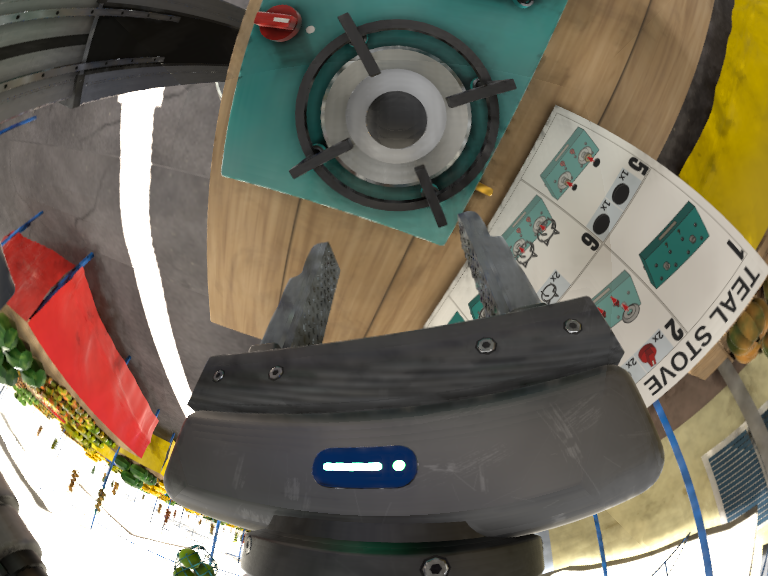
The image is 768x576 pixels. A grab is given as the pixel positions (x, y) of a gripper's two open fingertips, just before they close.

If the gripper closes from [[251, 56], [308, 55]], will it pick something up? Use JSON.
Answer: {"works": false, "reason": "misses"}

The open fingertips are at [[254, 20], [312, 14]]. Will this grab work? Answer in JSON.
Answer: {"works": true}

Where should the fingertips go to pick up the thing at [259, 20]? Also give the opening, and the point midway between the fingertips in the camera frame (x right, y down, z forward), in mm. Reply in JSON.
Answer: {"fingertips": [[264, 49], [301, 0]], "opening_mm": 57, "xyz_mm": [-90, -232, 169]}

